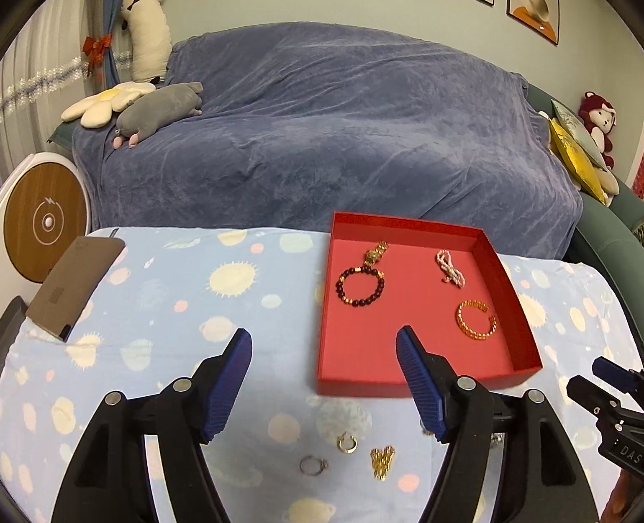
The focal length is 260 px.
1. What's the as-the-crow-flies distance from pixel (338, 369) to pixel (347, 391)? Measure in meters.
Approximately 0.038 m.
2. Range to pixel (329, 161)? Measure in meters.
I'd say 0.730 m.
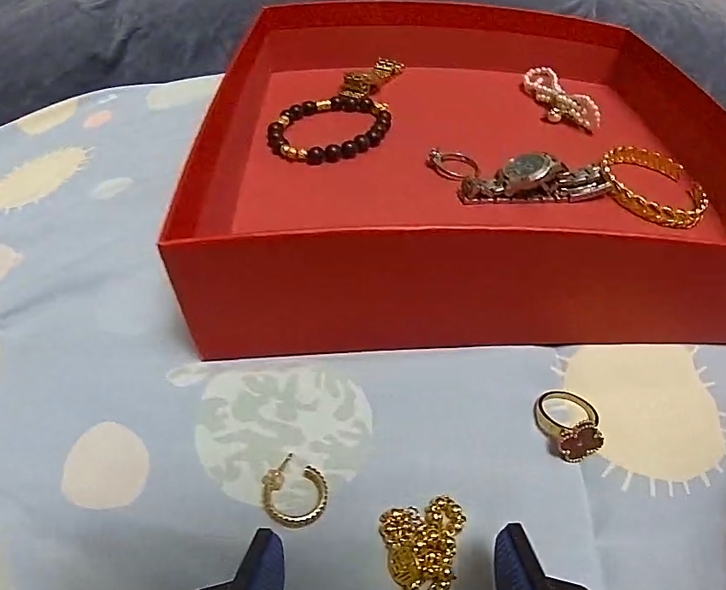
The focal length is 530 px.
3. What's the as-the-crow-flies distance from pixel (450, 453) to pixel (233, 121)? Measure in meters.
Approximately 0.166 m.
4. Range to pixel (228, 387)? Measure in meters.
I'd say 0.155 m.
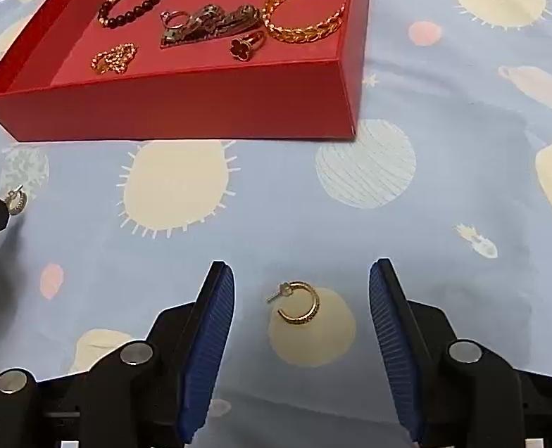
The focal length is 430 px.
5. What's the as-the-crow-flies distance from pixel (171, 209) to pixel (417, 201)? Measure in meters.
Approximately 0.115 m.
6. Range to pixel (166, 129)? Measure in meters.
I'd say 0.219 m.
